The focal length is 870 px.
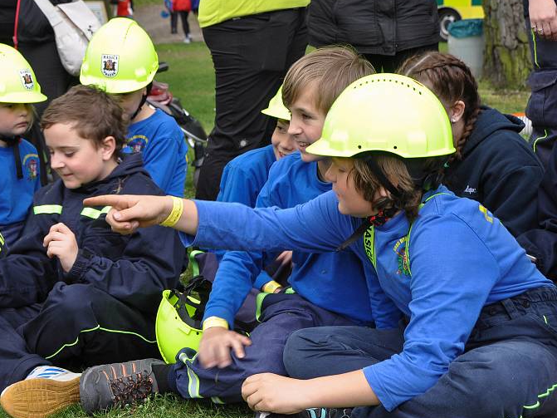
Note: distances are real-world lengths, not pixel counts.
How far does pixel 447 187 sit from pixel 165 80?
1141cm

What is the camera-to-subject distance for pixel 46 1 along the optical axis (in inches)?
220

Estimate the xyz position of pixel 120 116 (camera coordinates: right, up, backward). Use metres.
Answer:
(-0.74, 0.43, -4.04)

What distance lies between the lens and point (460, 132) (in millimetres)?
3666

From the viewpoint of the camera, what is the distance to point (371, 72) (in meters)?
3.56

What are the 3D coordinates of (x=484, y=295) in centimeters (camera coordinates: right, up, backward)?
(62, -26, -263)

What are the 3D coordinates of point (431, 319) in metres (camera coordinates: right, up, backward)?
(0.45, -0.32, -2.56)

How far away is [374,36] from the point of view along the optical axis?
4767 mm

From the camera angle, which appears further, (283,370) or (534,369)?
(283,370)

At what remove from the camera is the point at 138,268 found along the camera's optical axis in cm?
358

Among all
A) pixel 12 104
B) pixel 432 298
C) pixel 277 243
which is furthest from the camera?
pixel 12 104

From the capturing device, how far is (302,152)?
3351 mm

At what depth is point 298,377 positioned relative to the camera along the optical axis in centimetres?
300

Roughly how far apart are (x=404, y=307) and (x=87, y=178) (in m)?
1.60

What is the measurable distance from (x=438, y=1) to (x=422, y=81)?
14.2 meters

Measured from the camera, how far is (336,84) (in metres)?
3.40

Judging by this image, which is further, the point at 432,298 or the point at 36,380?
the point at 36,380

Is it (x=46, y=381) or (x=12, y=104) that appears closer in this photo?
(x=46, y=381)

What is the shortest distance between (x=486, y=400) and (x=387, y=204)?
667mm

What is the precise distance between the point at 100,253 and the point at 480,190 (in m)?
1.64

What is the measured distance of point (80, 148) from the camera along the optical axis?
3786 mm

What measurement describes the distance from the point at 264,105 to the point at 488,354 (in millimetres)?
2713

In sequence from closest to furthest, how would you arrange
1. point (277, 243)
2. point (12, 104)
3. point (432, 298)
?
point (432, 298)
point (277, 243)
point (12, 104)
